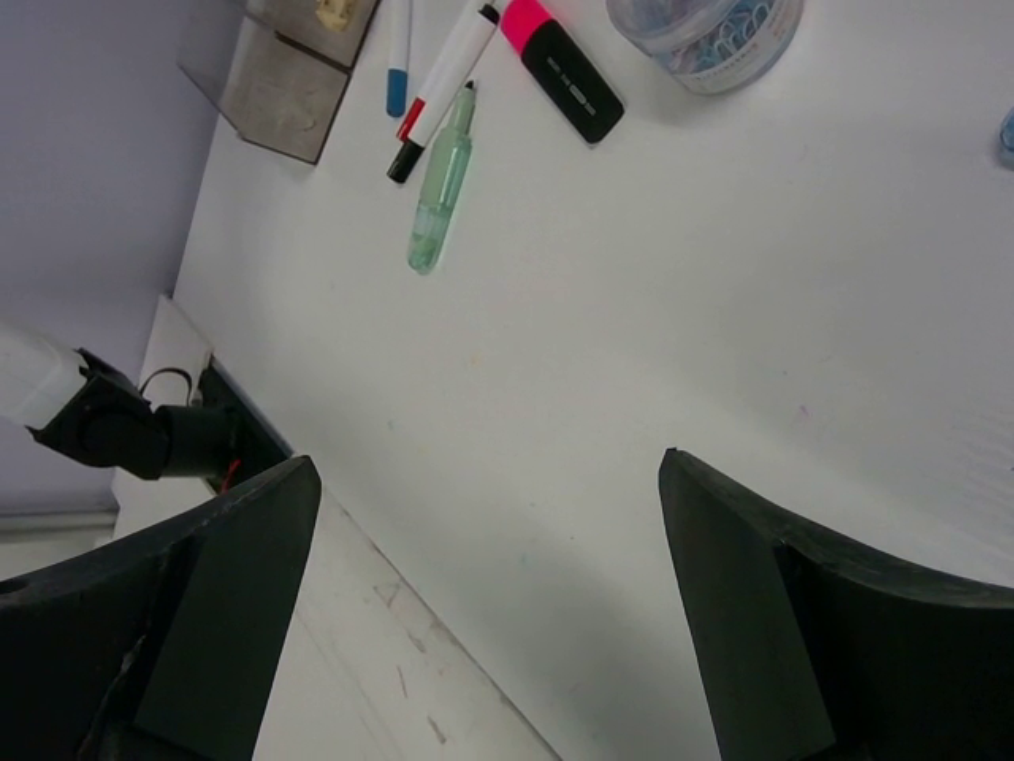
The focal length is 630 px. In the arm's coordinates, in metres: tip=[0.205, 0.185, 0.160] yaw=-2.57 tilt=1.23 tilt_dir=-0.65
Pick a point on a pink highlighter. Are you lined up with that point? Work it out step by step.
Pink highlighter: at (555, 59)
Going straight down, the gripper lands at: (741, 486)
Offset right in the image ≈ -0.064 m
Offset up in the image ≈ 0.216 m
Image right, in the arm's axes = (cos(yaw), sin(yaw)) = (cos(-2.57), sin(-2.57)) = (-0.841, -0.541)
Image up, in the arm's axes = (-sin(yaw), cos(yaw)) = (0.541, -0.841)
Move = offset right × image right + offset up × image up = -0.064 × (-0.841, -0.541) + 0.216 × (0.541, -0.841) = (0.171, -0.147) m
New position = tip + move = (0.205, 0.185) + (0.171, -0.147) = (0.376, 0.038) m
Distance to move = √(0.171² + (-0.147)²) = 0.225 m
Lined up (within 0.02 m)? 0.225 ≥ 0.02, so no
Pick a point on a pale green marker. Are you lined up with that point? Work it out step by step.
Pale green marker: at (452, 146)
Going straight down, the gripper lands at: (741, 486)
Offset right in the image ≈ -0.147 m
Offset up in the image ≈ 0.205 m
Image right, in the arm's axes = (cos(yaw), sin(yaw)) = (cos(-2.57), sin(-2.57)) = (-0.841, -0.541)
Image up, in the arm's axes = (-sin(yaw), cos(yaw)) = (0.541, -0.841)
Move = offset right × image right + offset up × image up = -0.147 × (-0.841, -0.541) + 0.205 × (0.541, -0.841) = (0.235, -0.093) m
New position = tip + move = (0.205, 0.185) + (0.235, -0.093) = (0.440, 0.092) m
Distance to move = √(0.235² + (-0.093)²) = 0.253 m
Lined up (within 0.02 m)? 0.253 ≥ 0.02, so no
